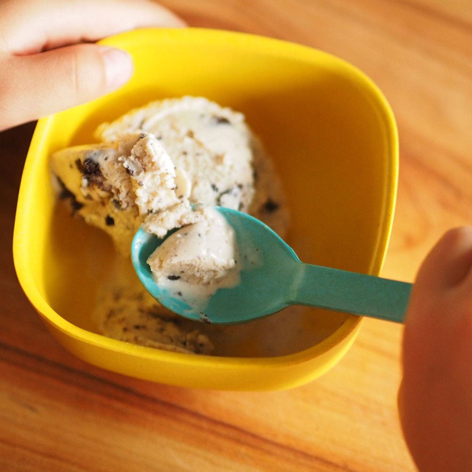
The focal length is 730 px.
Query: Give me the depth of the teal spoon seen at (276, 280).
A. 0.205 m B. 0.114 m
Result: A. 0.205 m
